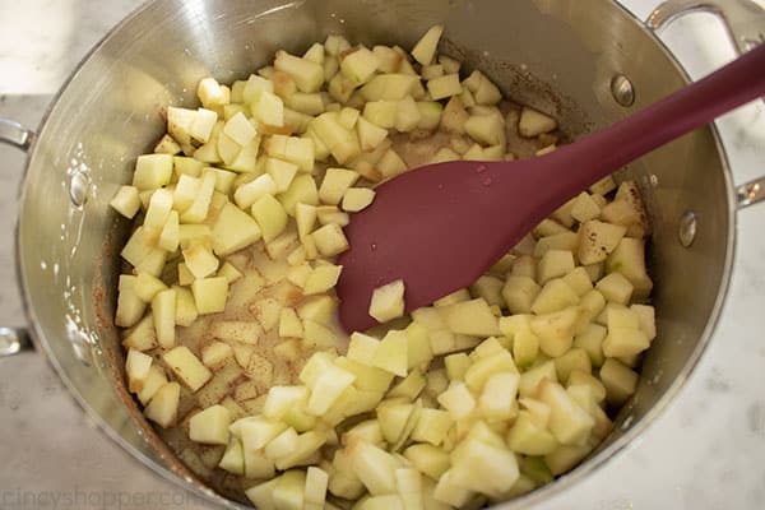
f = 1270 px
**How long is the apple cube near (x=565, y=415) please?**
0.9 inches.

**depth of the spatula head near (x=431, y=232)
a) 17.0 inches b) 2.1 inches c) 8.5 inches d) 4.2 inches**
a

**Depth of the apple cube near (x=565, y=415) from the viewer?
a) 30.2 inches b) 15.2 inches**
b

